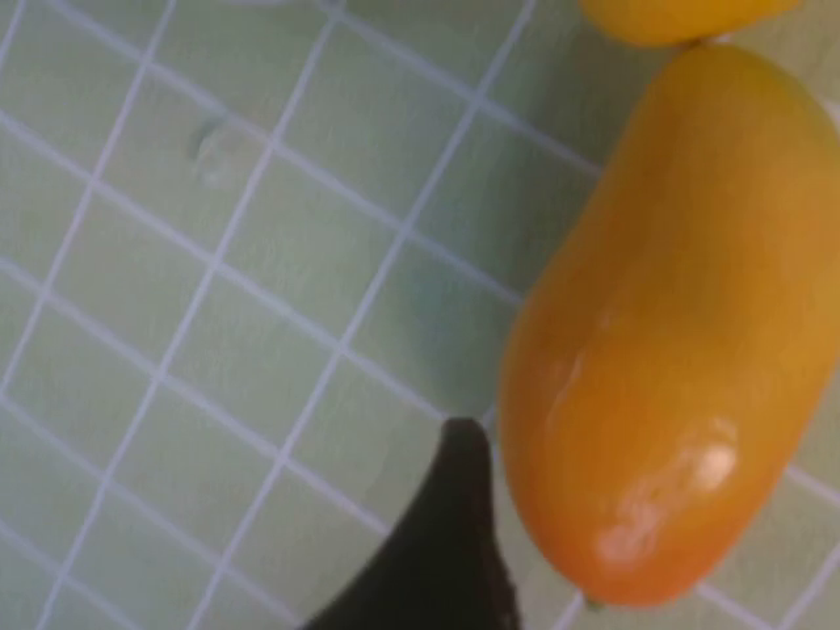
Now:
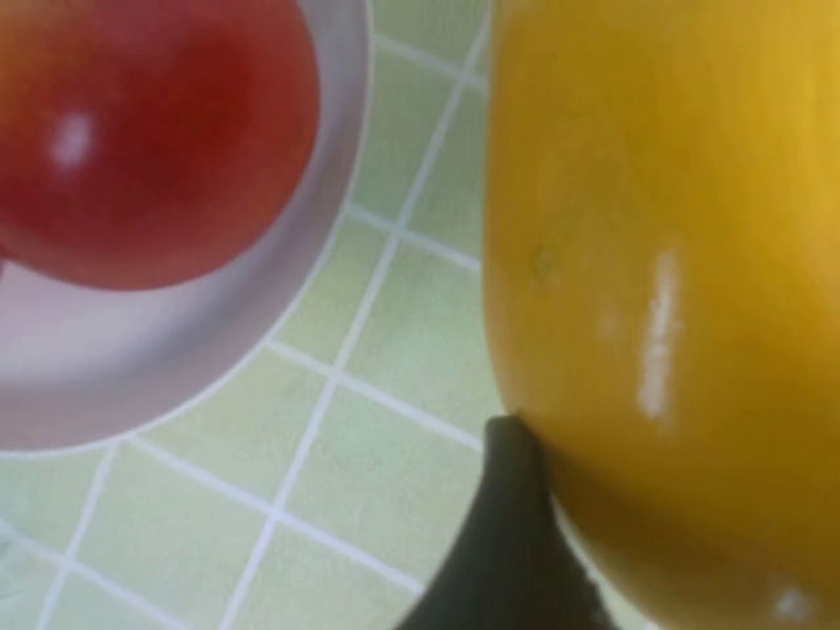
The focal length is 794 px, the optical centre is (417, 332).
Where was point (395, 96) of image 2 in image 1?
out of view
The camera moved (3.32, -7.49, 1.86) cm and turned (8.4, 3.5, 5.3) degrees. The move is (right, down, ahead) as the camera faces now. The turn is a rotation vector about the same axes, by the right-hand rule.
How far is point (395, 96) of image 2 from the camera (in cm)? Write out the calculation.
Match in image 1: out of view, so can't triangulate
Estimated depth ~ 21.4 cm
